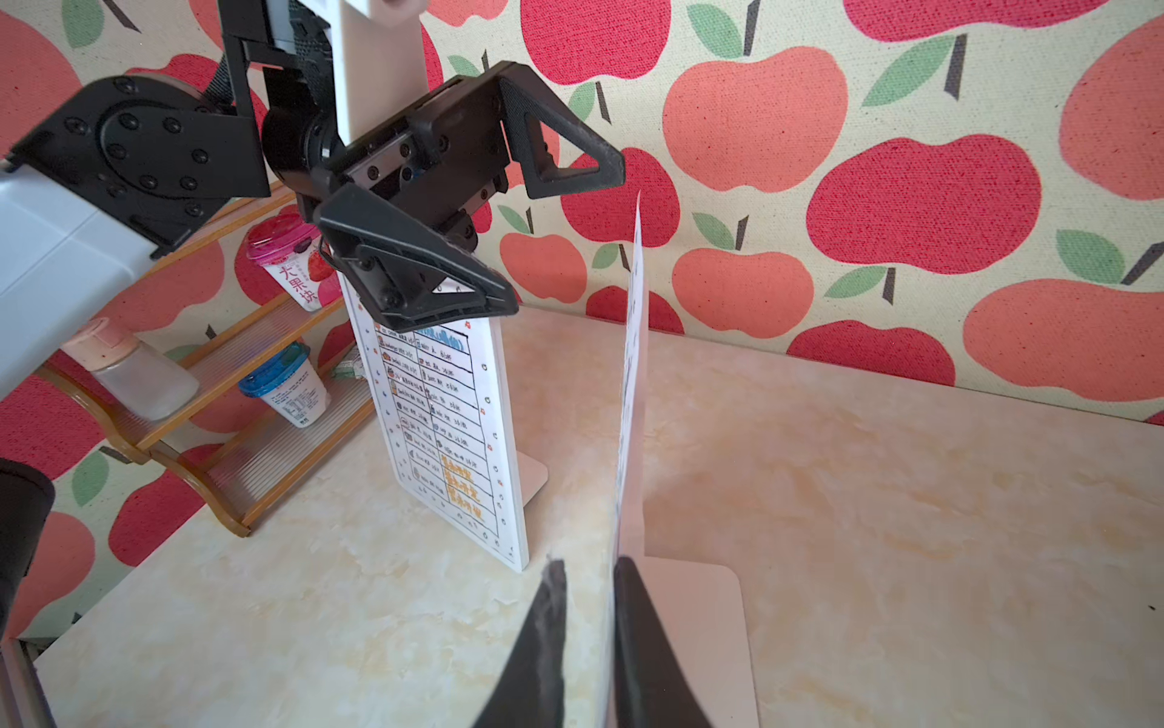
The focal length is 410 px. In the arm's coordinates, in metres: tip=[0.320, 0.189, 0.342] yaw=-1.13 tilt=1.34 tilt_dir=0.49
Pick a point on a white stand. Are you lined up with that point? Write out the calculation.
White stand: at (531, 480)
Spot straight below the gripper: below the picture
Error right in the picture ≈ -0.134 m
Error up in the picture ≈ 0.247 m
Picture right, in the arm's axes = (cos(yaw), sin(yaw)) = (cos(-1.13), sin(-1.13)) = (0.427, -0.904)
Picture up, in the arm's axes = (-sin(yaw), cos(yaw)) = (0.904, 0.427)
Move = error right * picture right + error up * picture up = -0.134 * (0.427, -0.904) + 0.247 * (0.904, 0.427) = (0.166, 0.227) m
New position = tip + move = (0.320, 0.189) + (0.166, 0.227) = (0.486, 0.416) m
Length of the move = sqrt(0.166^2 + 0.227^2) = 0.281 m
Lined up (within 0.02 m)? 0.281 >= 0.02, so no
